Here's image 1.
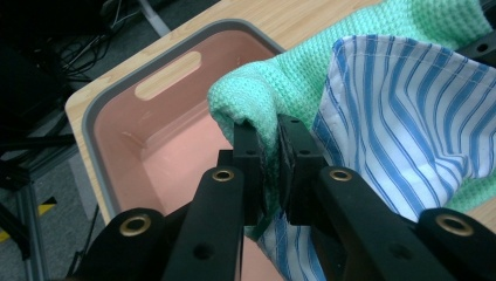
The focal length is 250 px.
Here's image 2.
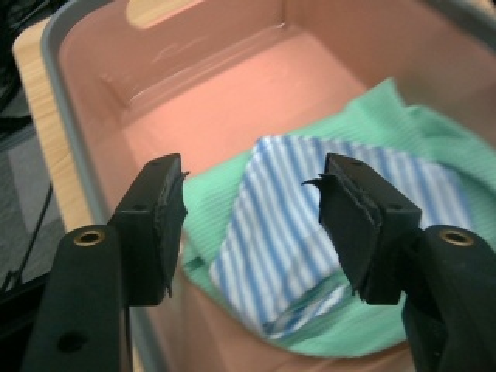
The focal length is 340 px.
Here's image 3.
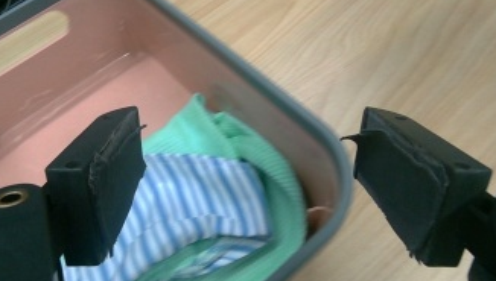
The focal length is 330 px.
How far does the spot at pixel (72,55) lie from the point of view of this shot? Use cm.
28.1
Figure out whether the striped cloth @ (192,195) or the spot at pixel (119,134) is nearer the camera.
spot at pixel (119,134)
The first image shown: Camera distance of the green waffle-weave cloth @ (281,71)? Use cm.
11.5
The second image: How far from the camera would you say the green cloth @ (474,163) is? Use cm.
17.9
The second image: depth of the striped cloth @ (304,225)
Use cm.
18.4
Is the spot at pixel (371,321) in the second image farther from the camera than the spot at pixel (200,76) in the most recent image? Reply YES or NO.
NO
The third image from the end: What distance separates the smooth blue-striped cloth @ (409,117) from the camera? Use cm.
9.9
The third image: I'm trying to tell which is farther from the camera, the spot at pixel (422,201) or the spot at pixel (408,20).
spot at pixel (408,20)
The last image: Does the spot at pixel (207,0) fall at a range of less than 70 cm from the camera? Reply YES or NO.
YES
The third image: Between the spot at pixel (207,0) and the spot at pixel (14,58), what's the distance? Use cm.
19.6
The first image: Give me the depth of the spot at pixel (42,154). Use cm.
125.8
